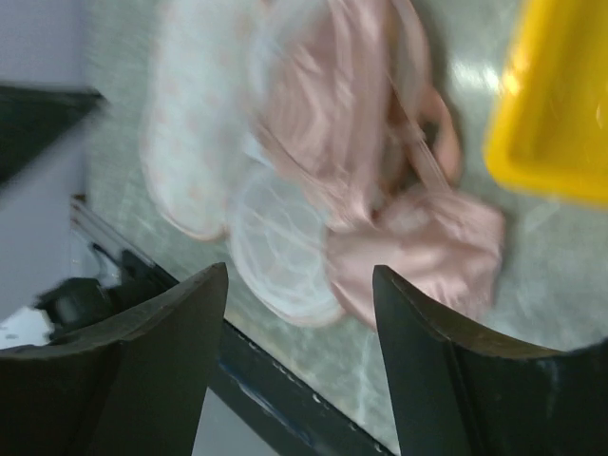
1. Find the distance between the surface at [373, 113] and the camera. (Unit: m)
About 0.248 m.
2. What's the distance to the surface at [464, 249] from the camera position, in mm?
About 267 mm.
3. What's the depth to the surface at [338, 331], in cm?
About 37.8 cm.
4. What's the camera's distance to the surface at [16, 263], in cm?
About 68.1 cm.
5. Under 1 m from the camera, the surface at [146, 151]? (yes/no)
Yes.
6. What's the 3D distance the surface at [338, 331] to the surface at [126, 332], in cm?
About 31.7 cm.
